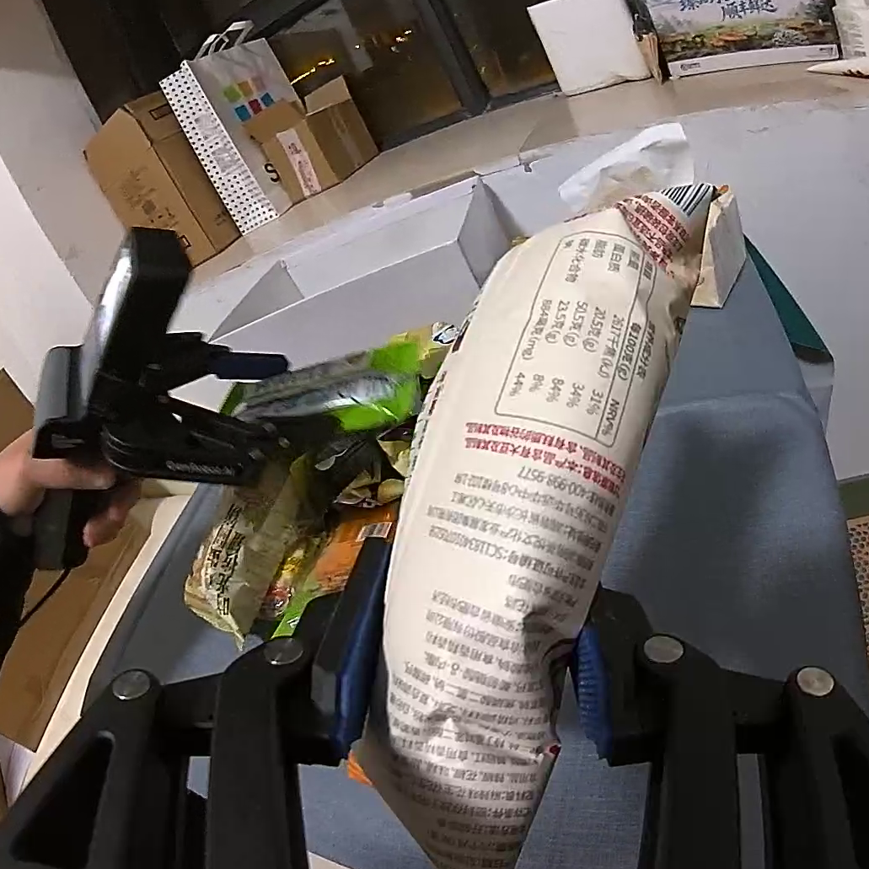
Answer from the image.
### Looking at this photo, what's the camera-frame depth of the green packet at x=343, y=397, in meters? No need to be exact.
Approximately 0.30 m.

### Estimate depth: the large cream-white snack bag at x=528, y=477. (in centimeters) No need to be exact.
Its depth is about 8 cm.

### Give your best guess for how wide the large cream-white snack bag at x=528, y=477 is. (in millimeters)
38 mm wide.

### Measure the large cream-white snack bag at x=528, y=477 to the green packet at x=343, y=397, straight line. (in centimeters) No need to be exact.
I get 24 cm.

